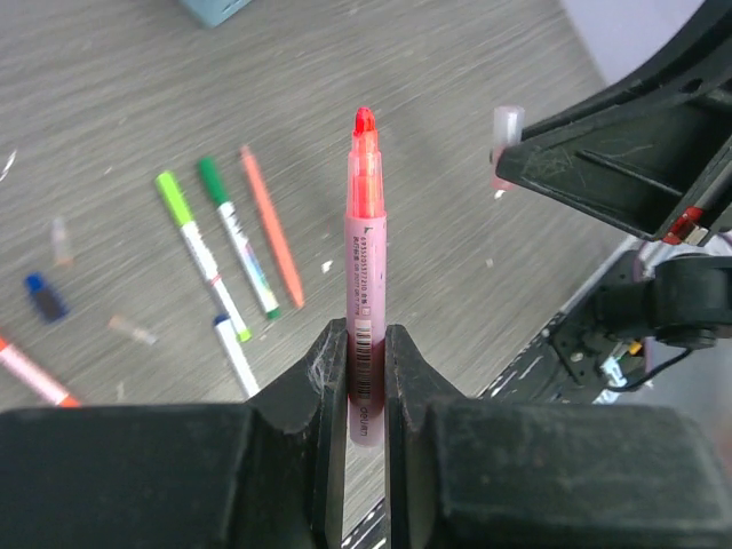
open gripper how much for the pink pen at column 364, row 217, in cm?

about 1.0 cm

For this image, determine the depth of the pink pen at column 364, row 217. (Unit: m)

about 0.113 m

